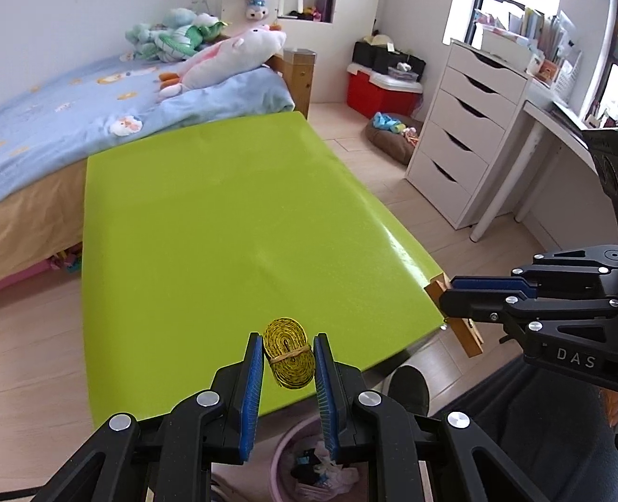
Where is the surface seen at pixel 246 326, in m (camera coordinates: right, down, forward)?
(-0.064, 0.078, 0.287)

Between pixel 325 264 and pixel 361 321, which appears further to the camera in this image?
pixel 325 264

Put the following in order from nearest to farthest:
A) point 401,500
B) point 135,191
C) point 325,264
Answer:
1. point 401,500
2. point 325,264
3. point 135,191

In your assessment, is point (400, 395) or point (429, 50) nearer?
point (400, 395)

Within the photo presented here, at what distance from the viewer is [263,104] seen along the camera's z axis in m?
0.63

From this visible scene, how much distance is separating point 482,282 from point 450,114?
1.02 meters

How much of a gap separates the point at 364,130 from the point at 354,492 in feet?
5.34

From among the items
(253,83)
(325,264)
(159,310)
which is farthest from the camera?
(253,83)

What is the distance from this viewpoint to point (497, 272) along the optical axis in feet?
3.16

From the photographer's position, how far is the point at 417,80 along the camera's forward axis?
1.53 m

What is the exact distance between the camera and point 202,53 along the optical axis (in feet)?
2.23

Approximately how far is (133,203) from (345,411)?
43.7cm

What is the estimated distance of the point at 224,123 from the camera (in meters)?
0.58

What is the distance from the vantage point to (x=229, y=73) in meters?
0.63

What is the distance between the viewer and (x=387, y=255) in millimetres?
385

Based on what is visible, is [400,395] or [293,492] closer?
[293,492]

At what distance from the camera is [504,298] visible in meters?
0.13

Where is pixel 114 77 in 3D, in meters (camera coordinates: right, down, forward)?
(-0.793, -0.759, 0.852)

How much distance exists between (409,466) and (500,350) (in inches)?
37.48

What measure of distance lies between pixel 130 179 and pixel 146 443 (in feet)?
1.61

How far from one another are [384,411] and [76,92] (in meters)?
1.36

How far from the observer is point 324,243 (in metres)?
0.38

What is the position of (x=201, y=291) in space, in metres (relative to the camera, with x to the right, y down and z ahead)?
(-0.120, 0.044, 0.306)
